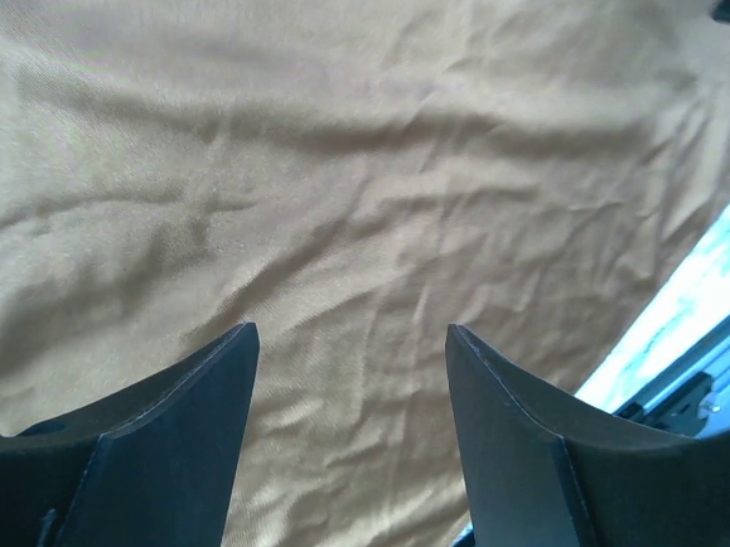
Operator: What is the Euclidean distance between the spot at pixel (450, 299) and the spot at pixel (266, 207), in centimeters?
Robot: 11.2
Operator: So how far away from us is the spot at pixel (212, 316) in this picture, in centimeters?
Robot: 19.4
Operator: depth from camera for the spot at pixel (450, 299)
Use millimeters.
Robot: 256
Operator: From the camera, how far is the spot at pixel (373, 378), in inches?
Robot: 9.7
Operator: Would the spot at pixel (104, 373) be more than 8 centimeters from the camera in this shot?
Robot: Yes
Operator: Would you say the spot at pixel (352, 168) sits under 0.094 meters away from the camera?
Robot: No
